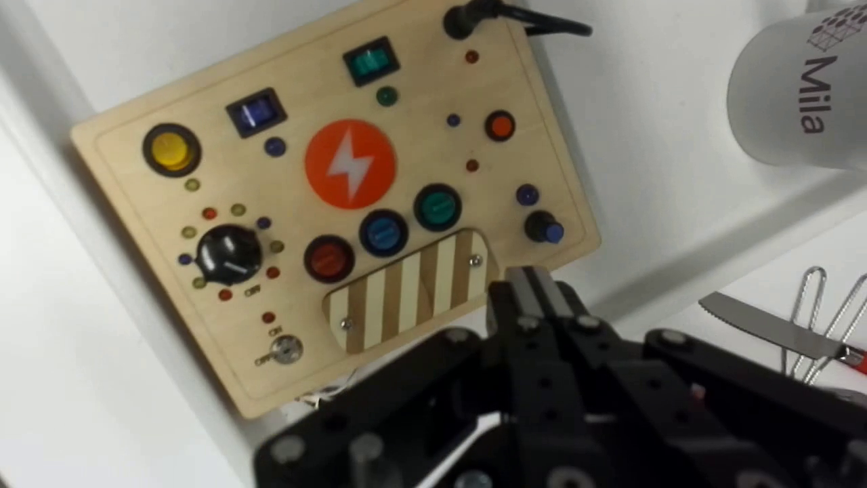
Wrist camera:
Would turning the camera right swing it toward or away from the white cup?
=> toward
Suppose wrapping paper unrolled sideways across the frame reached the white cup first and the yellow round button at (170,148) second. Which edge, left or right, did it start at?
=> right
